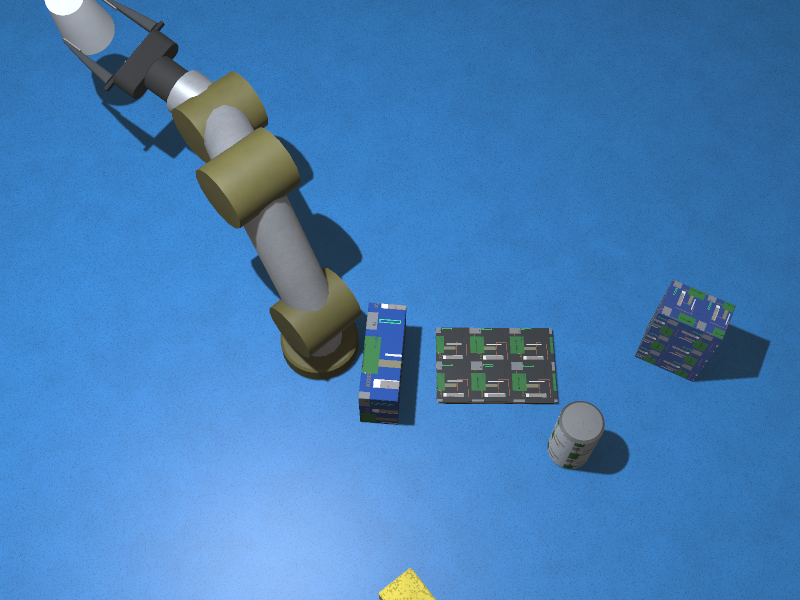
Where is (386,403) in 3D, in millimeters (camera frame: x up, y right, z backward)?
(-154, -20, -1401)

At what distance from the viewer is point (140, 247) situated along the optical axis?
5.335 ft

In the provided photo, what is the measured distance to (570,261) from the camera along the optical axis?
1.619 meters

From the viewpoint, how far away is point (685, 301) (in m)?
1.406

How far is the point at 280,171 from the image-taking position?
1245mm

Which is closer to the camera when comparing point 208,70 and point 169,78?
point 169,78

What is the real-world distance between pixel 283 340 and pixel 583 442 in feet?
1.629

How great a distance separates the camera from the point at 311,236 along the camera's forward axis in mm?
1639

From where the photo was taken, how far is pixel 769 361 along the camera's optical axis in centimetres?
153.4

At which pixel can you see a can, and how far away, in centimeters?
(575, 434), 134.4 centimeters

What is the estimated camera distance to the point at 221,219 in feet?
5.427

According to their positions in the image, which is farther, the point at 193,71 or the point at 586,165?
the point at 586,165

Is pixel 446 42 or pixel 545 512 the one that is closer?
pixel 545 512

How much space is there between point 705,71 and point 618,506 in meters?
0.893

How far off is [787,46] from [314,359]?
3.724ft

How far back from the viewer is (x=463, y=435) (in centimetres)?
147.0

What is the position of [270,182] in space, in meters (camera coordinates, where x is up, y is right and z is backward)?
(0.155, -0.171, -1.241)

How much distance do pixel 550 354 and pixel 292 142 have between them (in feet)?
2.027

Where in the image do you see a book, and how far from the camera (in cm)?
(495, 366), 151.5 cm
